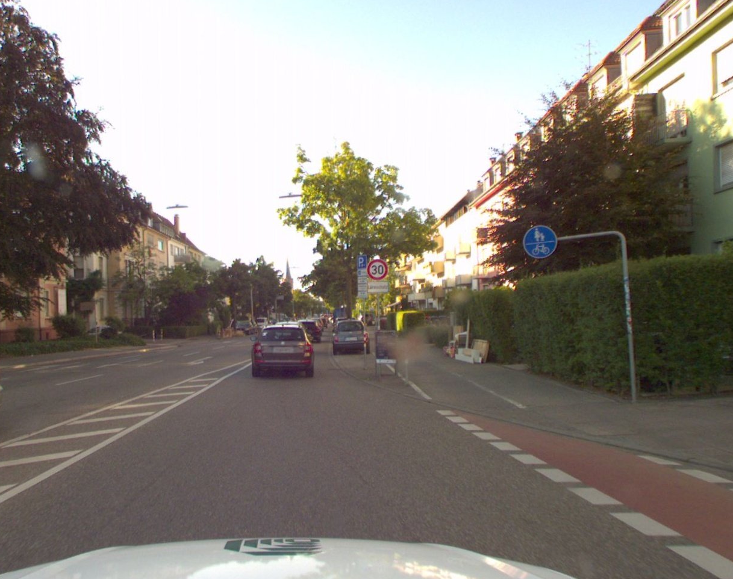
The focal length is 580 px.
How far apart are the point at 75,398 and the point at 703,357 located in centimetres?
1191

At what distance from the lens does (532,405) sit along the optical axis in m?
10.9

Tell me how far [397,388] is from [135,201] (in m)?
22.0

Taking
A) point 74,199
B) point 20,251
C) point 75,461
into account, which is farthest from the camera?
point 74,199

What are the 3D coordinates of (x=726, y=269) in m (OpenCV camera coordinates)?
(5.83, -0.29, 11.03)

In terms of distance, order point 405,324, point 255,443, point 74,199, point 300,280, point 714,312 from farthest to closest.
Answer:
point 300,280 → point 405,324 → point 74,199 → point 714,312 → point 255,443

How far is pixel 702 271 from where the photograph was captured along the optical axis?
1106cm

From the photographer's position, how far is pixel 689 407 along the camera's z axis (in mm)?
10076

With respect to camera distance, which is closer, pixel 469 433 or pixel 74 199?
pixel 469 433

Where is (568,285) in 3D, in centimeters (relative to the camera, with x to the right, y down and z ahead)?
(398, -6, 1301)

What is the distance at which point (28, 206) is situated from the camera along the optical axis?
963 inches

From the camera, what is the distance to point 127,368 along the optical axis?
19642mm

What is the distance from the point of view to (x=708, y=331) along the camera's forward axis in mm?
11229

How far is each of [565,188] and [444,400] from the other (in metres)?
12.6

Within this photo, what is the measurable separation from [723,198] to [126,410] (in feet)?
63.6

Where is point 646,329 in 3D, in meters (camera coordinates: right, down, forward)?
(4.80, 0.73, 11.39)

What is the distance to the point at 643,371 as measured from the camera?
1119cm

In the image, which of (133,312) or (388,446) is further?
(133,312)

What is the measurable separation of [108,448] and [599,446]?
6.03 m

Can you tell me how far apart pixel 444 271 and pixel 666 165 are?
46.1 metres

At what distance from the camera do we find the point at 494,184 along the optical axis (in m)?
25.4

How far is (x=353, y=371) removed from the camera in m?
18.3

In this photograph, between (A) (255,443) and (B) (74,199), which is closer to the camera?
(A) (255,443)
